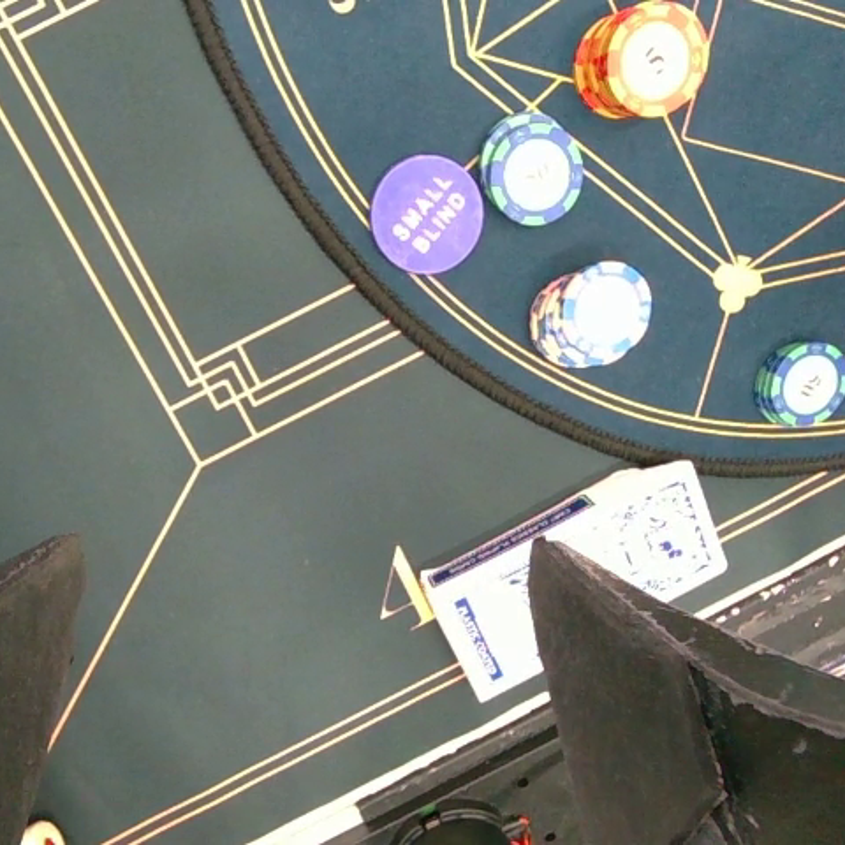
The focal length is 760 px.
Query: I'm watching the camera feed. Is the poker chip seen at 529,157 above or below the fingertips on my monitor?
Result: The poker chip seen at 529,157 appears above the fingertips in the picture.
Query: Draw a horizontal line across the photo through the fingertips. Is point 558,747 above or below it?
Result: Point 558,747 appears below the fingertips in the photo.
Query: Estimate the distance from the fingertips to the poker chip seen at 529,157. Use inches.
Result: My estimate: 8.7 in.
